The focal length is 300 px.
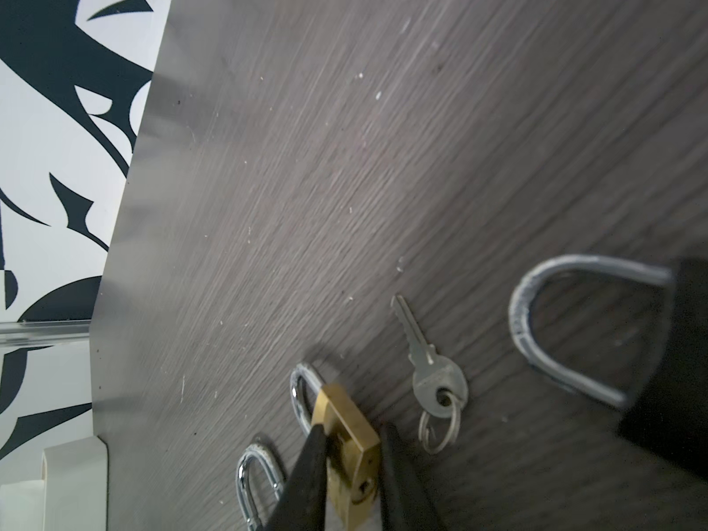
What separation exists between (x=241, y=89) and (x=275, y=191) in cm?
8.1

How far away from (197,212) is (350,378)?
183mm

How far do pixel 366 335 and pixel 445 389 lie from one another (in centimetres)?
3.2

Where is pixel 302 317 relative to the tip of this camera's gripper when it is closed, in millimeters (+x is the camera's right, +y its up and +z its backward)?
(-22, 30, -39)

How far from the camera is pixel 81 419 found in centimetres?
56.2

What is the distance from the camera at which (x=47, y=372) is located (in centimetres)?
57.4

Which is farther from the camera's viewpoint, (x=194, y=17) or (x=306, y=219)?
(x=194, y=17)

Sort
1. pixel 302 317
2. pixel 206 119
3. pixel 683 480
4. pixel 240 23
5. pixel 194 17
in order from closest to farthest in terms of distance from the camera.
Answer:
pixel 683 480, pixel 302 317, pixel 240 23, pixel 206 119, pixel 194 17

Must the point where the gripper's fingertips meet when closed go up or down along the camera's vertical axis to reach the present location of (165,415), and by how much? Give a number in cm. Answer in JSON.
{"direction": "down", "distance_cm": 6.9}

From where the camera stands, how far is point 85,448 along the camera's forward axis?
41.8 centimetres

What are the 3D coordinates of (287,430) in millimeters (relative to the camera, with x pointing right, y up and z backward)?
(-30, -70, -135)

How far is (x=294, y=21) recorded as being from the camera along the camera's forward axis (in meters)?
0.151

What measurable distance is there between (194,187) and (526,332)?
246mm

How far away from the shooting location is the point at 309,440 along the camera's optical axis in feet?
0.273

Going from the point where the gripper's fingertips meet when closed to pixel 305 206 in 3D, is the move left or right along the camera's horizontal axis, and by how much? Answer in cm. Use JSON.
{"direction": "left", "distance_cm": 2.2}

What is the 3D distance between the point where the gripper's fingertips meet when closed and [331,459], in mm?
9

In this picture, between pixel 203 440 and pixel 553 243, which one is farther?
pixel 203 440

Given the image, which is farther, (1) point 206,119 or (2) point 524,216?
(1) point 206,119

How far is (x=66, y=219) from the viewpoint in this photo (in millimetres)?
475

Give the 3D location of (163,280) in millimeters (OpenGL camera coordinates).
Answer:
(-177, -13, -277)

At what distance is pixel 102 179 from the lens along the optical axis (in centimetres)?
45.8

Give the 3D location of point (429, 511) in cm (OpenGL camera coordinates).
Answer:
(1.6, -4.7, -6.0)

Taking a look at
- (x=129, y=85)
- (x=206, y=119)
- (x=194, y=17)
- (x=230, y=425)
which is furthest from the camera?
(x=129, y=85)

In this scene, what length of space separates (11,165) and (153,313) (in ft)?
1.064

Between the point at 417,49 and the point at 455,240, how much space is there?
2.46 inches

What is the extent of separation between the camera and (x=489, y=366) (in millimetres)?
77

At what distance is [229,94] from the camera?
200 millimetres
